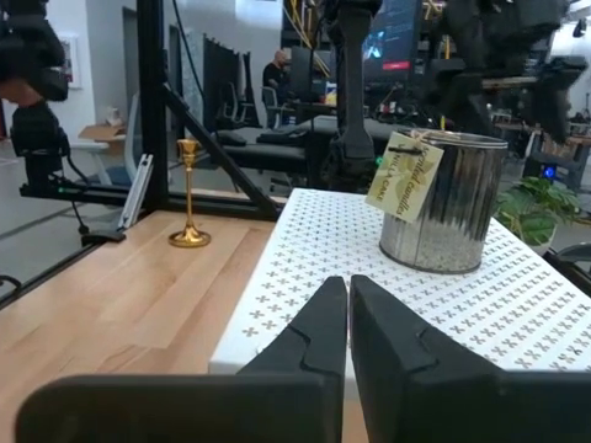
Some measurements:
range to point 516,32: 38.3 centimetres
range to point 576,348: 19.0 centimetres
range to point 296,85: 332.8 centimetres
